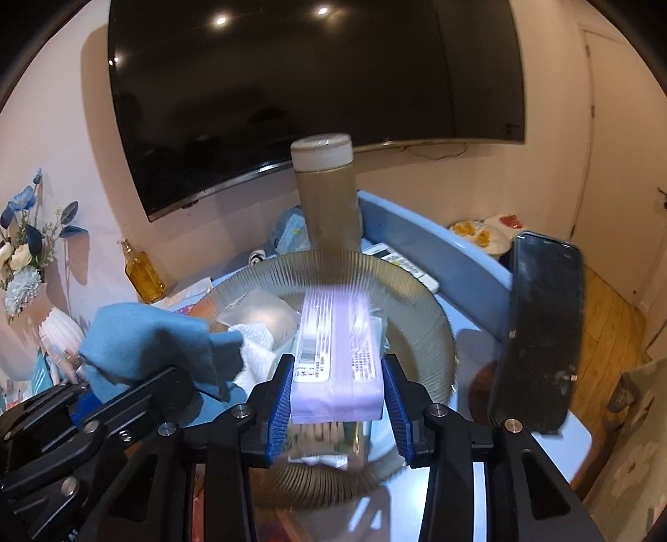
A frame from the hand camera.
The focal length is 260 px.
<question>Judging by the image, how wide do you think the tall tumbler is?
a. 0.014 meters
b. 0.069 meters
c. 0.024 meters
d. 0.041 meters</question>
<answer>b. 0.069 meters</answer>
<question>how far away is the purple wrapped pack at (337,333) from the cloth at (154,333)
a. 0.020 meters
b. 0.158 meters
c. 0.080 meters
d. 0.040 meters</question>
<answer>c. 0.080 meters</answer>
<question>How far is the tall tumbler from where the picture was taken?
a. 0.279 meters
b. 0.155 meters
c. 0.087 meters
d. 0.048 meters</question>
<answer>a. 0.279 meters</answer>
